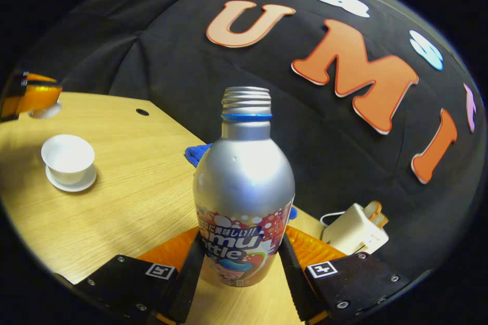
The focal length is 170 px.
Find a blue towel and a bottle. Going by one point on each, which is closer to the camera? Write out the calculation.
Blue towel: at (194, 152), depth ≈ 45.8 cm
Bottle: at (243, 177), depth ≈ 7.8 cm
Compare the depths: 7.8 < 45.8
Closer to the camera: bottle
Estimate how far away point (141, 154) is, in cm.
35.0
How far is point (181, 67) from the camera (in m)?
0.54
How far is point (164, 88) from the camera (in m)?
0.60
